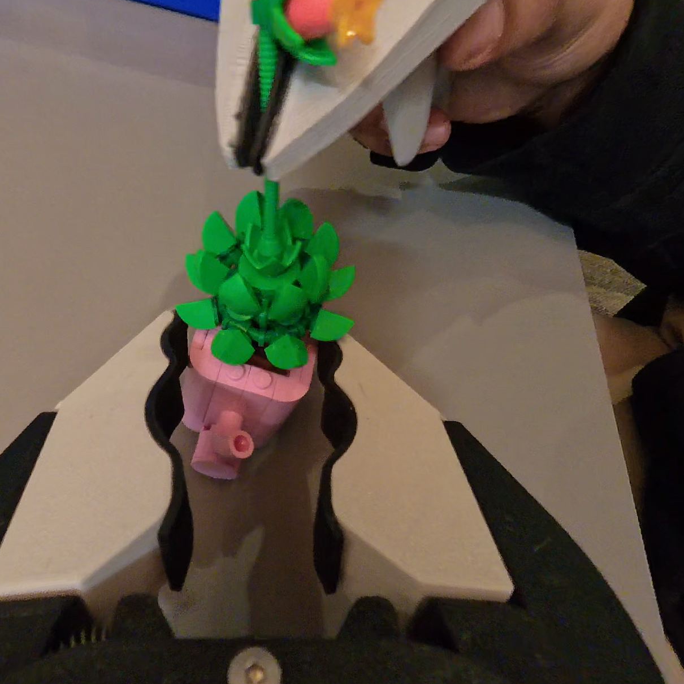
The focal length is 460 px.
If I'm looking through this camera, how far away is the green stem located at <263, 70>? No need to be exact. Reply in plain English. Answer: The image puts the green stem located at <263, 70> at a depth of 8 cm.
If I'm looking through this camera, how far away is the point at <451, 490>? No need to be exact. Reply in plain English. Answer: The image puts the point at <451, 490> at a depth of 8 cm.
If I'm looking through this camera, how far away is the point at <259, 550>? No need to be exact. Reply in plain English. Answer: The image puts the point at <259, 550> at a depth of 15 cm.
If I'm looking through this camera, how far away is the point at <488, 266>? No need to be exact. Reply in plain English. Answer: The image puts the point at <488, 266> at a depth of 26 cm.
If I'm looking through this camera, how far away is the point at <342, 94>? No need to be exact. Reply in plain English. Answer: The image puts the point at <342, 94> at a depth of 9 cm.
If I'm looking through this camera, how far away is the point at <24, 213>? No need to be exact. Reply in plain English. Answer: The image puts the point at <24, 213> at a depth of 18 cm.
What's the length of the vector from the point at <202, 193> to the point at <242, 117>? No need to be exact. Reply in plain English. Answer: The Euclidean distance from the point at <202, 193> to the point at <242, 117> measures 15 cm.
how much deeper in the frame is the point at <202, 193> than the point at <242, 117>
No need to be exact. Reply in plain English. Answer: The depth of the point at <202, 193> exceeds that of the point at <242, 117> by 13 cm.
